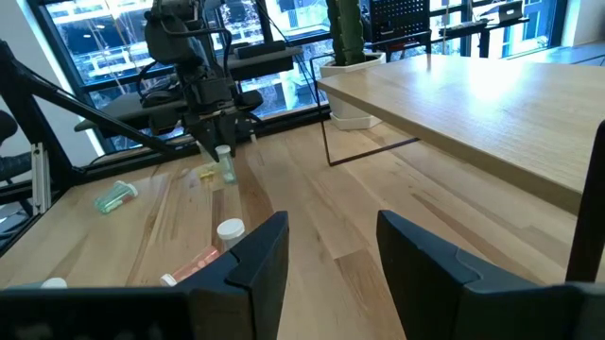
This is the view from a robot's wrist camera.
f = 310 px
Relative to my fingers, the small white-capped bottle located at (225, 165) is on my left.
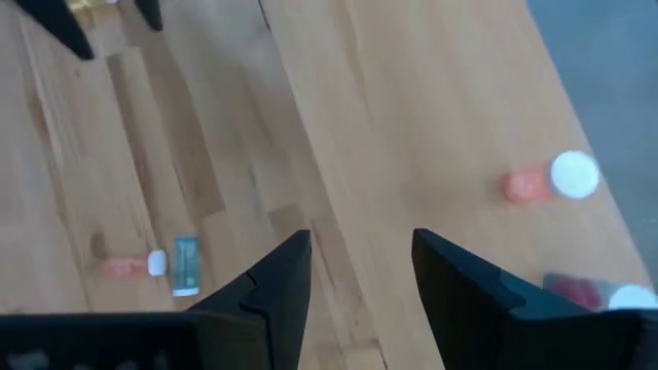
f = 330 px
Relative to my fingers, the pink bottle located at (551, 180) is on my right.
